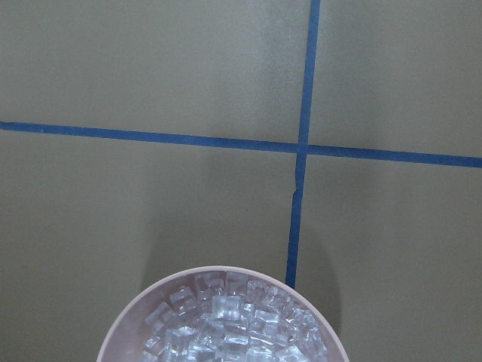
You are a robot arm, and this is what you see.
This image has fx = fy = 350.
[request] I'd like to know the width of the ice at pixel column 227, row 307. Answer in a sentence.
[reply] The estimated width of the ice at pixel column 227, row 307 is 0.024 meters.
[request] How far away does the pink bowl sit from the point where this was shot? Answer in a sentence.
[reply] In this image, the depth of the pink bowl is roughly 0.294 meters.
